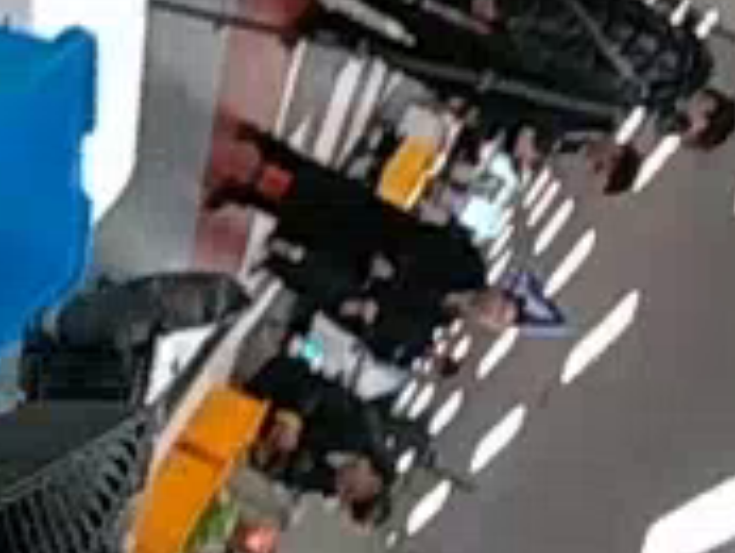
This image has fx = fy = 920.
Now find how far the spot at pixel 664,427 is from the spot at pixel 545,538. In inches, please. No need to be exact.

About 48 in.

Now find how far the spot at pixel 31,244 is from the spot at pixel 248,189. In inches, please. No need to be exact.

About 164 in.

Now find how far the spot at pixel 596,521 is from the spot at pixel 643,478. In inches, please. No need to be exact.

About 17 in.

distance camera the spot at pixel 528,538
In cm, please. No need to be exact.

About 579 cm.

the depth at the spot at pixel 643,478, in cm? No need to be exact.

About 462 cm.

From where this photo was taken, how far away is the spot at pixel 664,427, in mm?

About 4676 mm.

